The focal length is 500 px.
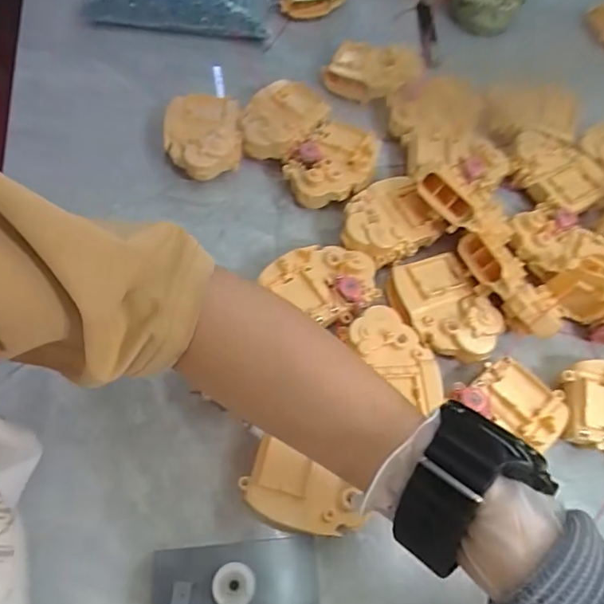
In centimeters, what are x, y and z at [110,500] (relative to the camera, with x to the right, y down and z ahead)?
(-13.5, 13.9, 34.7)

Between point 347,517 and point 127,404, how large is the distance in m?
0.183

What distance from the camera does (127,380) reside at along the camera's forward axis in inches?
15.27

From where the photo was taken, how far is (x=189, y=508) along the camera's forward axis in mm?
349

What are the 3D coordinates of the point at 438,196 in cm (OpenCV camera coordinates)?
(12.2, -9.4, 45.0)

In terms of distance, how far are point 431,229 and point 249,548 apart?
0.307 meters

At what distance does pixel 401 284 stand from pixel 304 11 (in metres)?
0.471

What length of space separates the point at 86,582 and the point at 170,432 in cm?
10.8

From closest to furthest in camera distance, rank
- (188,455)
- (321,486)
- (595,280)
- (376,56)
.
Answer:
(321,486), (188,455), (595,280), (376,56)

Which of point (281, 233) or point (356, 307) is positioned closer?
point (356, 307)

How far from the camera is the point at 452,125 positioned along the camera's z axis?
520mm

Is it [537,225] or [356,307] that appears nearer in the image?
[356,307]

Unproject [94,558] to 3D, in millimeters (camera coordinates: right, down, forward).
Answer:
(-139, 172, 329)

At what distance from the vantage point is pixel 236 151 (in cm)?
48.0

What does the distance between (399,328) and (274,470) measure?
0.150 meters

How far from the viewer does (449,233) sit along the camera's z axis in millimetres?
454

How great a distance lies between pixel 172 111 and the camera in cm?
48.6

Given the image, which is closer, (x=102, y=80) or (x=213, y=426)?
(x=213, y=426)

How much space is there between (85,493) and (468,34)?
0.730m

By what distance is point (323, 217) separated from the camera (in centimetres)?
48.5

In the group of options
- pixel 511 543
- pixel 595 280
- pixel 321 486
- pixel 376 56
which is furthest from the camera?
pixel 376 56

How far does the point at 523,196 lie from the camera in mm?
538

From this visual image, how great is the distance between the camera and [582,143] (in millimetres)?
540
